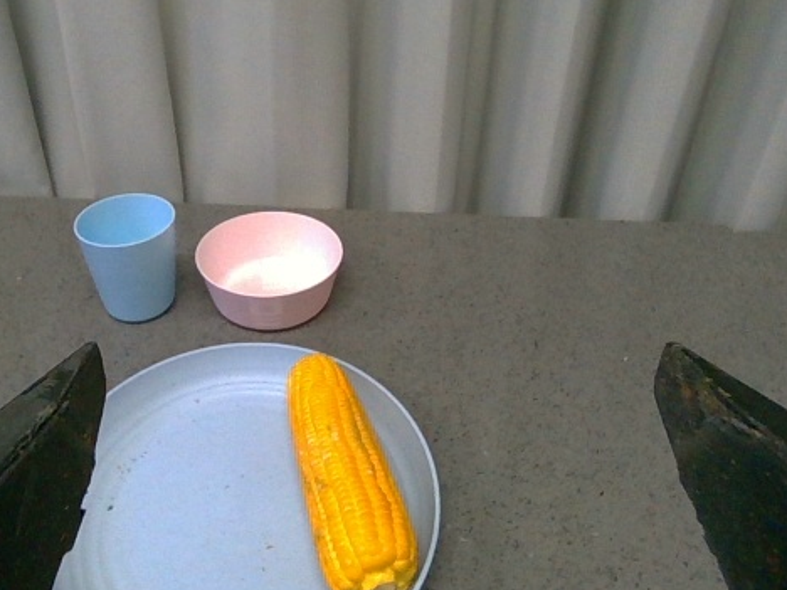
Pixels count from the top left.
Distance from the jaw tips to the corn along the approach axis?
Approximately 13.1 cm.
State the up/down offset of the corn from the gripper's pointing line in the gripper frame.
23.0 cm down.
